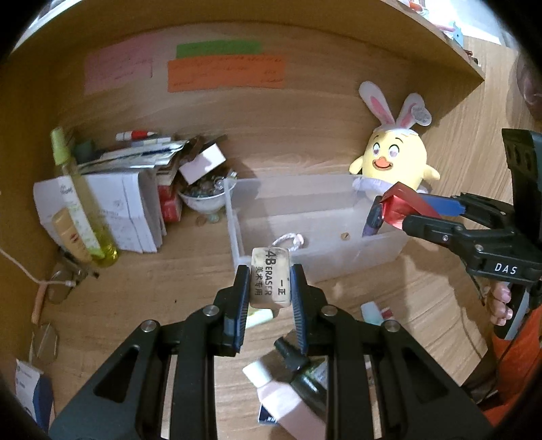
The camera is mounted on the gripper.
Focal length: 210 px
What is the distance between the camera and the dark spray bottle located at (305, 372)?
0.141m.
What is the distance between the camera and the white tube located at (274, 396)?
0.136m.
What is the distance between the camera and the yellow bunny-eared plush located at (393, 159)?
0.342m.
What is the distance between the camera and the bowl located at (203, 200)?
0.316m.
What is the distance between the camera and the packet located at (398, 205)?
0.146m.
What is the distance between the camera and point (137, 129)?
0.302m.
